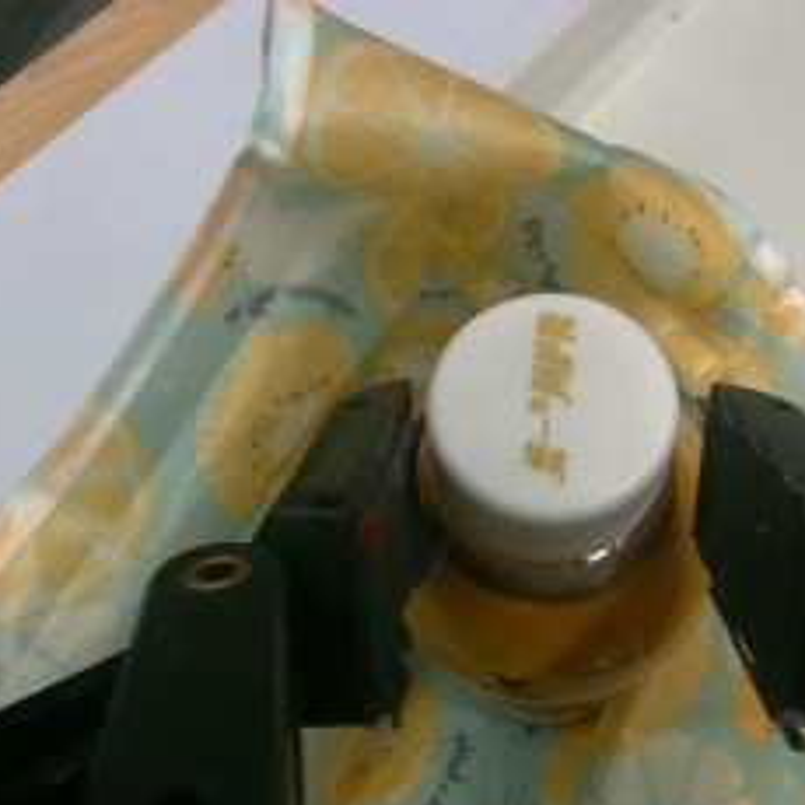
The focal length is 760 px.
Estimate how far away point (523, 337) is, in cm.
9.4
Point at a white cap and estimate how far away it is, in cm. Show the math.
Position in the image: (554, 411)
Edges: (553, 295), (553, 561)
Size in pixels = 561 - 295 = 266 px
Physical size ≈ 3.3 cm
Distance = focal length · physical size / size in pixels = 760 · 3.3 / 266 = 9.4 cm
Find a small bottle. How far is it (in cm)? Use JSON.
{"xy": [558, 603], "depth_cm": 10.7}
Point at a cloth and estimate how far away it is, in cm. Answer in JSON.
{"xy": [414, 201], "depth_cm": 15.5}
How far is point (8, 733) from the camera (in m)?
0.064
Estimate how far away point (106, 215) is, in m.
0.309
